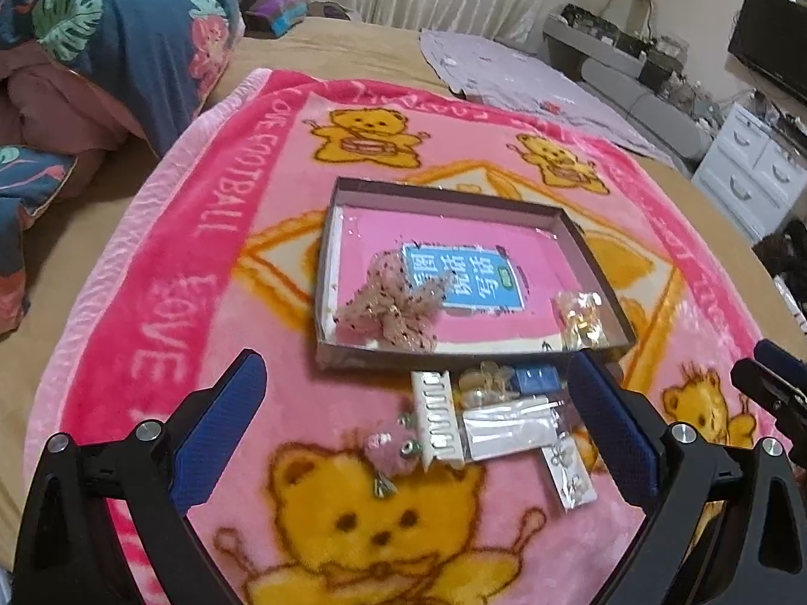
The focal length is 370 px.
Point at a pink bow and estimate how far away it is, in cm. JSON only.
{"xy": [397, 305], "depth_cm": 31.7}
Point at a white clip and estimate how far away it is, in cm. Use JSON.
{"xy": [438, 420], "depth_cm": 23.1}
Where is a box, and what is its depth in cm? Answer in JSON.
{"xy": [584, 256], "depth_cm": 42.4}
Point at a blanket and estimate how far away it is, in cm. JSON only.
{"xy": [185, 290], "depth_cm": 30.0}
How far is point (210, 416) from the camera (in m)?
0.07
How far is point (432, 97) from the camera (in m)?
0.76
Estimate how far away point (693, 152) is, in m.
1.41
